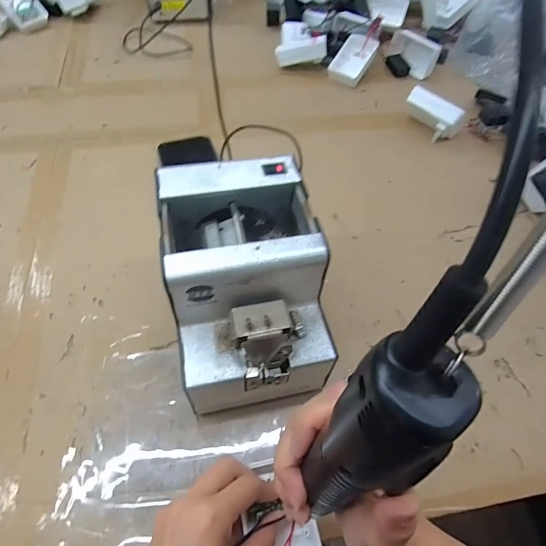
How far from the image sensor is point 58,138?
56.6 centimetres

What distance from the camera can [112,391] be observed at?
1.200 ft

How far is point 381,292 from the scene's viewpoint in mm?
445

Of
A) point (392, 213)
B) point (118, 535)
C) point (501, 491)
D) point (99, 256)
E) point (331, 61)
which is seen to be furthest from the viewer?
point (331, 61)

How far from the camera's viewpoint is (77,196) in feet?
1.68

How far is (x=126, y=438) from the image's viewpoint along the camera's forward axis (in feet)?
1.12

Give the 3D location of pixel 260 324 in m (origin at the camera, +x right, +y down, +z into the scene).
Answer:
(-0.010, 0.040, 0.300)

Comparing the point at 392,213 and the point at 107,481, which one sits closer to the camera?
the point at 107,481

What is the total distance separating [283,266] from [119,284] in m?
0.23

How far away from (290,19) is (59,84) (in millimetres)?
460

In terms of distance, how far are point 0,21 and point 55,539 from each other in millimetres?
874

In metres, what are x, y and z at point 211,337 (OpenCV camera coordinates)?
(-0.051, 0.053, 0.315)

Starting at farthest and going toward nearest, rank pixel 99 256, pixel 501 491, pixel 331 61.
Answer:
pixel 331 61 → pixel 99 256 → pixel 501 491

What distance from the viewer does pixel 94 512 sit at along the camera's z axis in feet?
1.02

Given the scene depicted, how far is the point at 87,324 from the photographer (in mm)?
401

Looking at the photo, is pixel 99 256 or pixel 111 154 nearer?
pixel 99 256

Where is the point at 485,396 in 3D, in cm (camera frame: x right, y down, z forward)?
(21.2, 12.3, 38.3)

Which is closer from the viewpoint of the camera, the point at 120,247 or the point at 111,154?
the point at 120,247

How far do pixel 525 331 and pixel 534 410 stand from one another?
86 millimetres

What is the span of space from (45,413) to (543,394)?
48.0 cm

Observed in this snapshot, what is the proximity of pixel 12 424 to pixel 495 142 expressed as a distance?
71.9 centimetres

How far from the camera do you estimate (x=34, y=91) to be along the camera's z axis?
633 millimetres

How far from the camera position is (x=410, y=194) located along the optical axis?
21.30 inches
